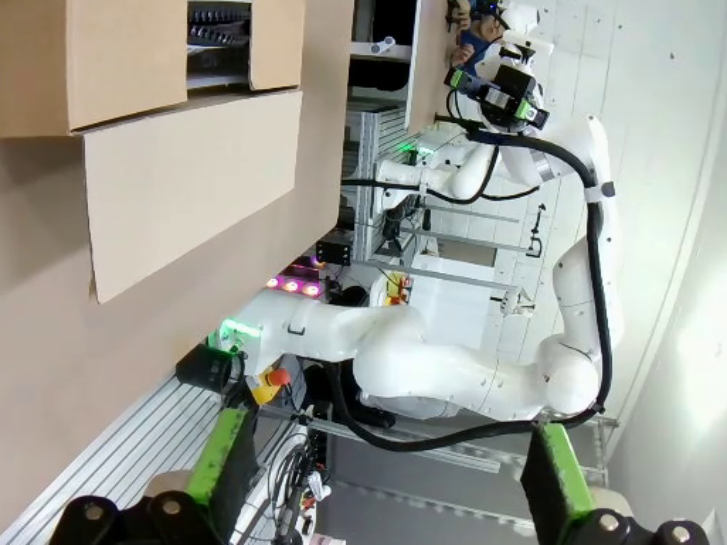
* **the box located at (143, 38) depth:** 0.31 m
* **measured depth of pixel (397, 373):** 0.88 m
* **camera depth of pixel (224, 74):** 0.44 m
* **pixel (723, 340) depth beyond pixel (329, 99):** 1.54 m
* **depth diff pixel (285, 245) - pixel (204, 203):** 0.45 m
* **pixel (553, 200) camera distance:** 3.13 m
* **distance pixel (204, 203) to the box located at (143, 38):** 0.17 m
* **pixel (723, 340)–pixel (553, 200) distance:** 1.39 m
